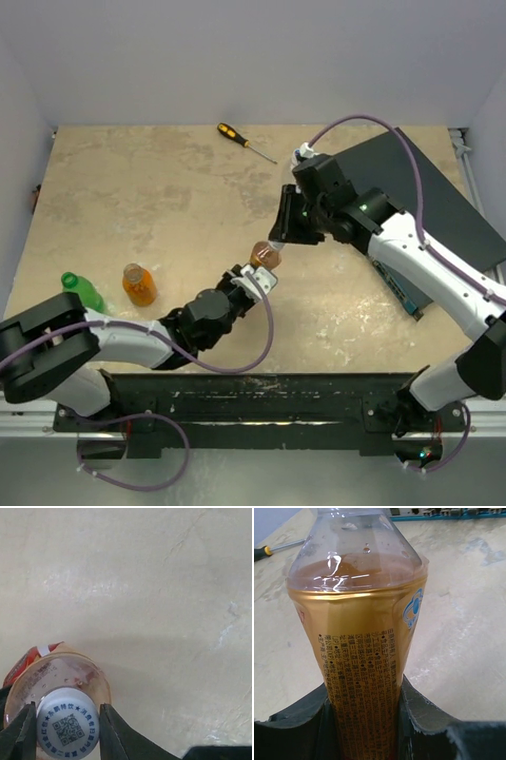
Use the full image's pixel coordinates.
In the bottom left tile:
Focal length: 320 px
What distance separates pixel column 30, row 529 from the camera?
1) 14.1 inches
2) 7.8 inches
1
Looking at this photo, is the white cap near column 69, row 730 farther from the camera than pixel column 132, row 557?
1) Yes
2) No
2
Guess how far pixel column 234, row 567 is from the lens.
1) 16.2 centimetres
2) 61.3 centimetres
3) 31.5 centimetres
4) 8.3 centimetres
3
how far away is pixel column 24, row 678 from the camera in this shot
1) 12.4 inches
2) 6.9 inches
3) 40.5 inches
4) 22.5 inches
2
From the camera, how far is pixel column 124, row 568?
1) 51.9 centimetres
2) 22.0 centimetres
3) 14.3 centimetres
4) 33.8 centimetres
4
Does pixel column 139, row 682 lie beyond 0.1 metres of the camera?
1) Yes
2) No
1
